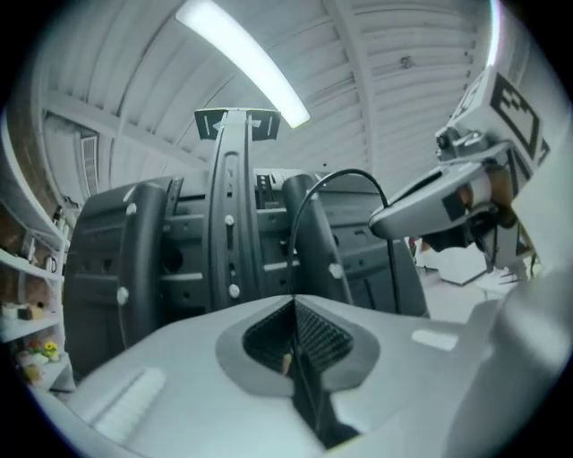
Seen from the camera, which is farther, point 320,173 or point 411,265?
point 320,173

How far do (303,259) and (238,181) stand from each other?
149 millimetres

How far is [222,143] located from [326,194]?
0.974 ft

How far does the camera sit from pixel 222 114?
0.29 m

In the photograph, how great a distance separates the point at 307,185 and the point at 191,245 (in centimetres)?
16.9

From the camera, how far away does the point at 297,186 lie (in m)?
0.17

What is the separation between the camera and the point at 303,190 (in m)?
0.16

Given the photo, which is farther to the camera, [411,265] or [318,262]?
[411,265]

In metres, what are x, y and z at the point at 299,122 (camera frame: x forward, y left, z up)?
(0.972, -0.086, 0.914)

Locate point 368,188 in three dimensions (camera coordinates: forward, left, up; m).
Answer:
(0.456, -0.299, 0.158)

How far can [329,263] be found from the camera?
133mm

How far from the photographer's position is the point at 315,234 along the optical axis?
14.6 cm

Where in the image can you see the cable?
(340, 173)

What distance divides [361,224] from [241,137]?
0.29 meters

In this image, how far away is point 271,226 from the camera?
181 mm

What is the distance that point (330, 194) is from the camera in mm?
388

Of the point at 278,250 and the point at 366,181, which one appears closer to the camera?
the point at 278,250

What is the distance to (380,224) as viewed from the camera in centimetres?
10.3
